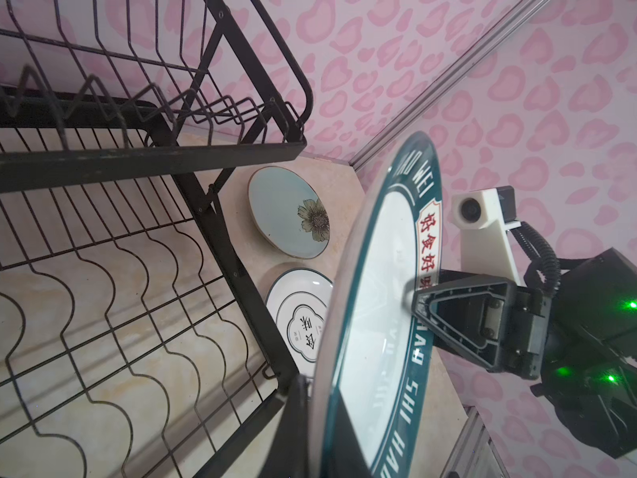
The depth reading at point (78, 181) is 11 centimetres.
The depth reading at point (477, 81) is 66 centimetres.
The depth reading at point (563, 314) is 24 centimetres.
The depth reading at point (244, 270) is 36 centimetres.
